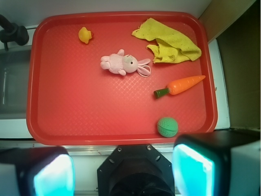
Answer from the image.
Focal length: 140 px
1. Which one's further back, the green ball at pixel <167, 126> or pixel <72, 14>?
Pixel <72, 14>
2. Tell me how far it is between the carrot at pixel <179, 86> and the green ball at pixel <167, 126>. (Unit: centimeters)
Approximately 9.2 centimeters
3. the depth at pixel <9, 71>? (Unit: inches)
Approximately 12.3 inches
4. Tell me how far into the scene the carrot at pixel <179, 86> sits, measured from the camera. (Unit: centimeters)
Approximately 28.8 centimeters
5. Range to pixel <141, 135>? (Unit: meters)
Approximately 0.292 meters
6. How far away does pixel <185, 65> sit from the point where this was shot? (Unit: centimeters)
Approximately 31.9 centimeters
